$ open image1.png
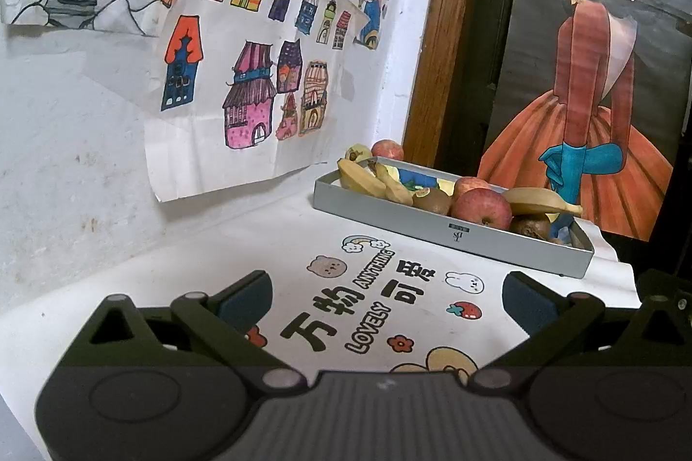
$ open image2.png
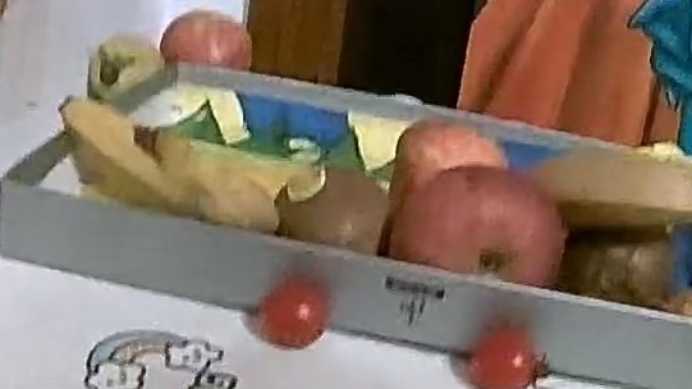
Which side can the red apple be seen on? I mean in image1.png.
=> right
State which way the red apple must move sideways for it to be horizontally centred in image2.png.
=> left
